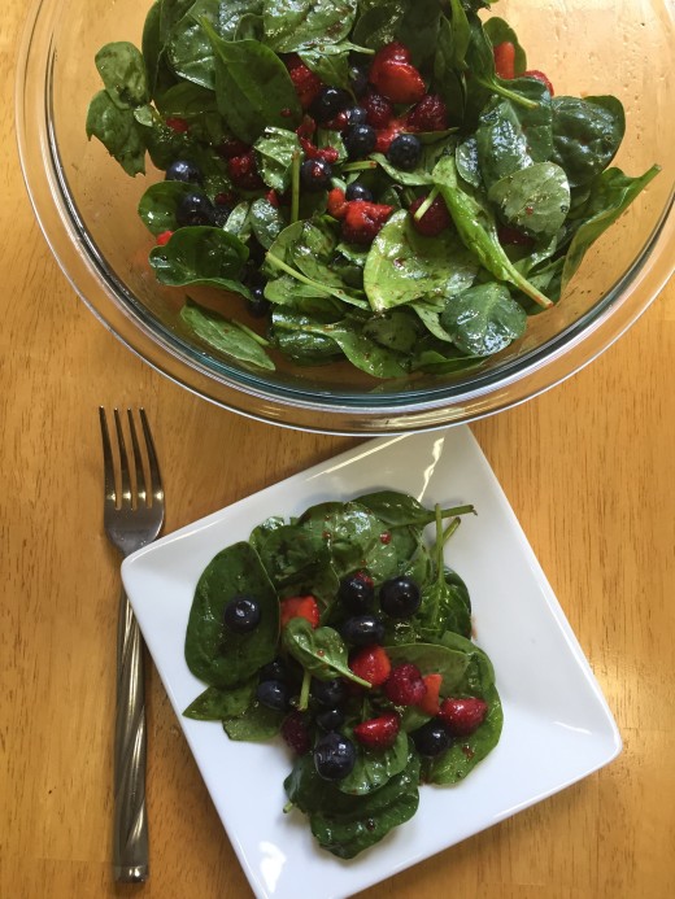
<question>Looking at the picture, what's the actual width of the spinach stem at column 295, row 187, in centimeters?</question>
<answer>0.3</answer>
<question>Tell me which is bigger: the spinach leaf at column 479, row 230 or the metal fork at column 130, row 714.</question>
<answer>metal fork</answer>
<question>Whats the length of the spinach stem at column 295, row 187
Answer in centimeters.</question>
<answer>2.7</answer>
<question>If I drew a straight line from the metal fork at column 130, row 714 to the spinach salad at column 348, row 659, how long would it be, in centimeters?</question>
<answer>9.3</answer>
